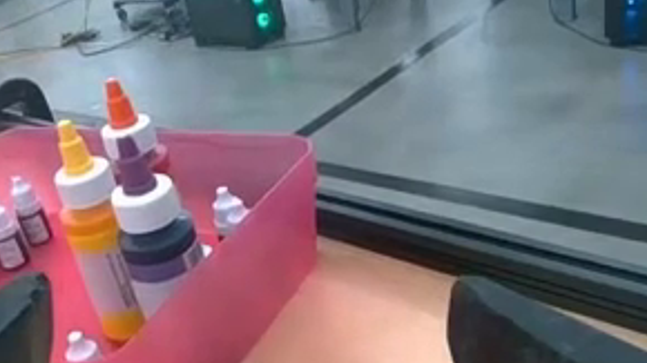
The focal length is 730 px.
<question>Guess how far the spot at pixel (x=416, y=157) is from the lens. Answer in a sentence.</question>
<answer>That's 2.12 m.</answer>
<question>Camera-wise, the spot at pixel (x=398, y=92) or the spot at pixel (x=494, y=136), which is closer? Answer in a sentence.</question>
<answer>The spot at pixel (x=494, y=136) is nearer the lens.</answer>
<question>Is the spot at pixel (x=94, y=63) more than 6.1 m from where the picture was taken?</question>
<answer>no</answer>
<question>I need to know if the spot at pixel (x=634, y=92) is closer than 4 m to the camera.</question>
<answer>yes</answer>
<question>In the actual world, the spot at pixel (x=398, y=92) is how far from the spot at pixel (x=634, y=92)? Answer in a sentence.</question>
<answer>The distance is about 0.69 m.</answer>
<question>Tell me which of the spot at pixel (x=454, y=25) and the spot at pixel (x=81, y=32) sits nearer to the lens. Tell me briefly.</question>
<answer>The spot at pixel (x=454, y=25), I think.</answer>
